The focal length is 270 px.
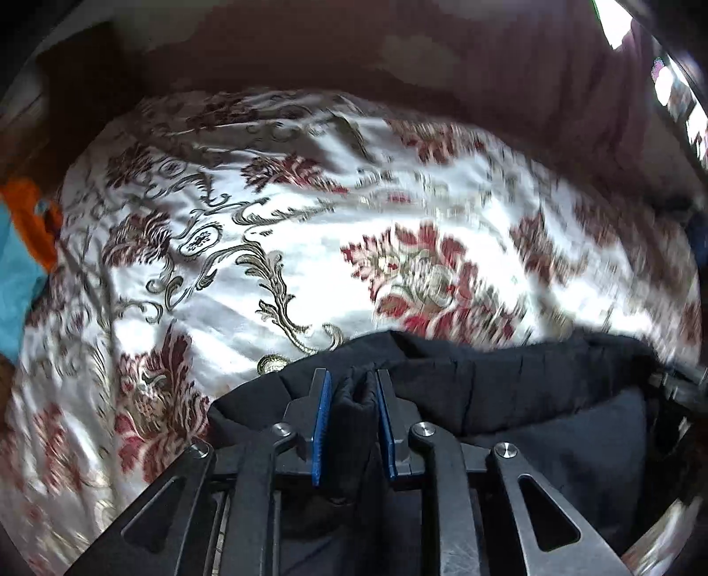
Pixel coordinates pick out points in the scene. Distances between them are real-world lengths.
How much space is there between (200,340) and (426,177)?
0.416 metres

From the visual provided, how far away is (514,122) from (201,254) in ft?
2.691

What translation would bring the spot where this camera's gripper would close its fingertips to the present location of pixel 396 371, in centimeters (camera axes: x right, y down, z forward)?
(3.1, 0.7, 4.5)

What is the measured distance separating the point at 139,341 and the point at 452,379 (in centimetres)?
30.4

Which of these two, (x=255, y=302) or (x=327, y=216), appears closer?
(x=255, y=302)

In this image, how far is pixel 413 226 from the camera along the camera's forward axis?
271mm

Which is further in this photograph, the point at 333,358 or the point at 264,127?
the point at 264,127

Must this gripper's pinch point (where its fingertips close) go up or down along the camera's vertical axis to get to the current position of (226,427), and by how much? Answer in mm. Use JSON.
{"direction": "down", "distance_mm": 37}

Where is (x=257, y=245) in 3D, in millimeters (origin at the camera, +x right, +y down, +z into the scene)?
(-85, -58, 236)

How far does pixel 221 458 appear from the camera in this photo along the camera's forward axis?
6.6 centimetres

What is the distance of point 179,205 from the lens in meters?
0.367

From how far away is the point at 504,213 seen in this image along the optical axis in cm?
38.4

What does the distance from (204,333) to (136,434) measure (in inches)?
5.20

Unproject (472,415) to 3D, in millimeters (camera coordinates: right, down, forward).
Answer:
(73, 64, 142)

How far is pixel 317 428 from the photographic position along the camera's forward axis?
77mm

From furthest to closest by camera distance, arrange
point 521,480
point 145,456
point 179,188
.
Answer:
point 179,188 → point 145,456 → point 521,480

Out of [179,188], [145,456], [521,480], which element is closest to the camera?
[521,480]

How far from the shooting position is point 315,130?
413 mm

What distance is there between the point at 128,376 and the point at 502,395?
323 millimetres

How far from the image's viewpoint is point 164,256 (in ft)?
1.026

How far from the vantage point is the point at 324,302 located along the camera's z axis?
0.712ft

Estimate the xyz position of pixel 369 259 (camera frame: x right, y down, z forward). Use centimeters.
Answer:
(1.7, -4.4, 24.2)

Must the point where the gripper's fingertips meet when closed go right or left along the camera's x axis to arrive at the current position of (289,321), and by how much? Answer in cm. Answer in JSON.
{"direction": "left", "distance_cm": 4.6}

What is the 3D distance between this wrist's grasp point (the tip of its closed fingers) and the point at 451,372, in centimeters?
7.1

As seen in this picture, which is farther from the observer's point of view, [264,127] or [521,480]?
[264,127]

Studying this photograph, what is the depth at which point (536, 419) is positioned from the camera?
12.5cm

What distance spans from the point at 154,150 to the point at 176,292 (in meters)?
0.456
